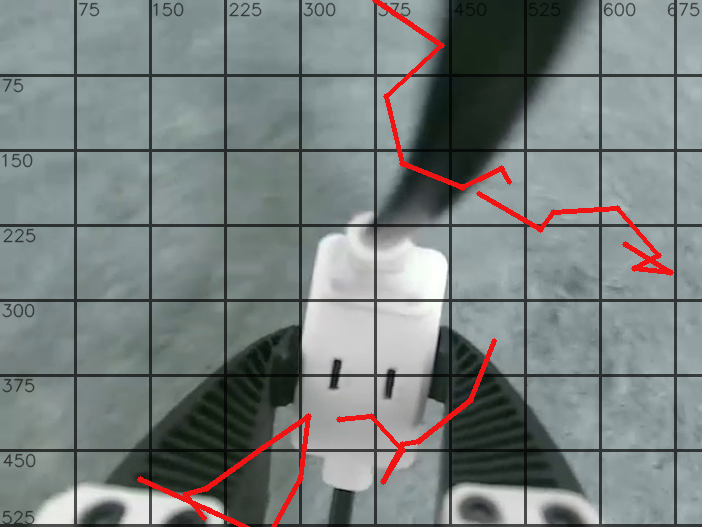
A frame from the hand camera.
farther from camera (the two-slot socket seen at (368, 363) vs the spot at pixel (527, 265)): spot at pixel (527, 265)
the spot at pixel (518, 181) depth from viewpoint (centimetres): 20.9
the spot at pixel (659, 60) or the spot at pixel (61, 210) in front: spot at pixel (61, 210)
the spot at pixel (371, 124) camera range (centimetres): 19.8
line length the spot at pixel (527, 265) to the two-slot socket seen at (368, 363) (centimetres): 10.6
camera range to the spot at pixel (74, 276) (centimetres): 15.8
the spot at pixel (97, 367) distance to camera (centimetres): 15.3
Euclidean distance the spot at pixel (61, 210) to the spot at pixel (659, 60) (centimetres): 27.5
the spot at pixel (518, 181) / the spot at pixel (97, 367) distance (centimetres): 17.1
